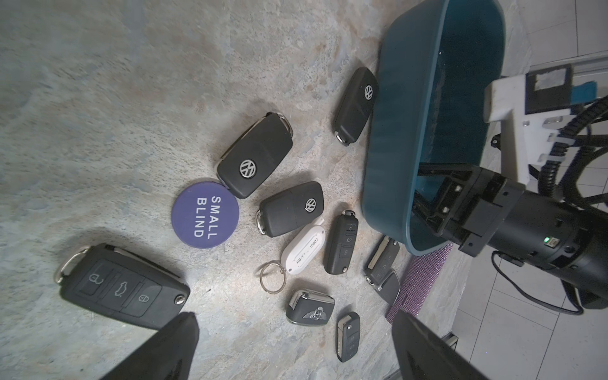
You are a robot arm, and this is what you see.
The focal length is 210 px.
Operator: Find: distance between gripper tips and the car key at column 117, row 284.
(A) 11 cm (B) 4 cm (C) 5 cm (D) 7 cm
Robot: (A)
Operator: Find: distance between gripper tips and the purple chip at column 205, row 206.
(A) 20 cm (B) 10 cm
Robot: (B)
